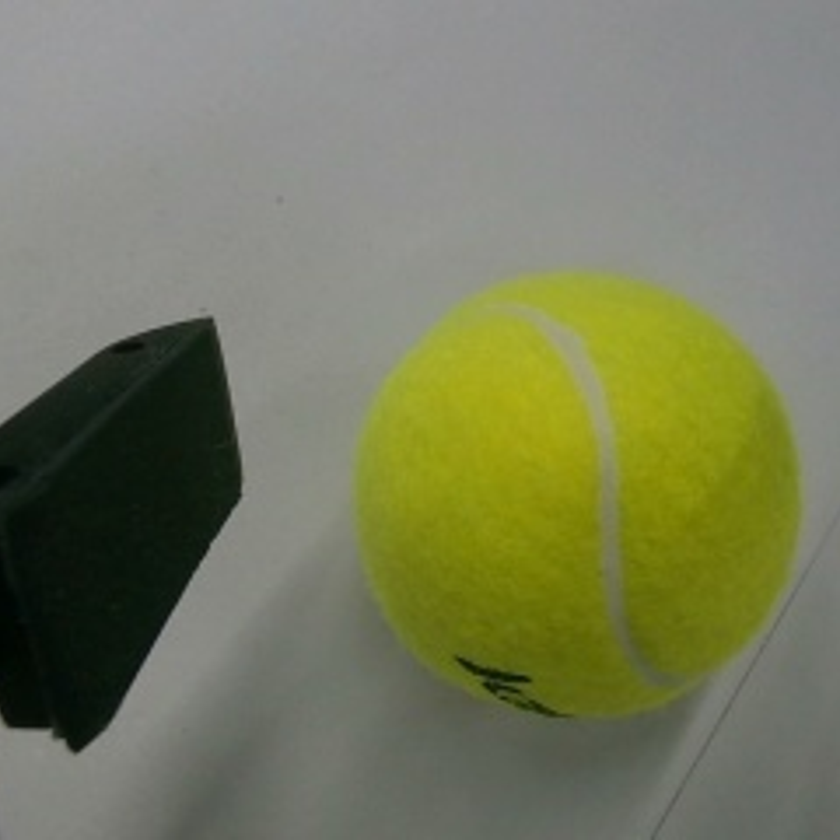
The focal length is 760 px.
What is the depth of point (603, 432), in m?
0.087
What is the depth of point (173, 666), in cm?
12.7
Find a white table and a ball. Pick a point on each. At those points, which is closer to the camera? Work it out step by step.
White table: pixel (225, 159), depth ≈ 16.7 cm
Ball: pixel (579, 491), depth ≈ 8.6 cm
Depths: 8.6 < 16.7
Answer: ball
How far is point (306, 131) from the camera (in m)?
0.174
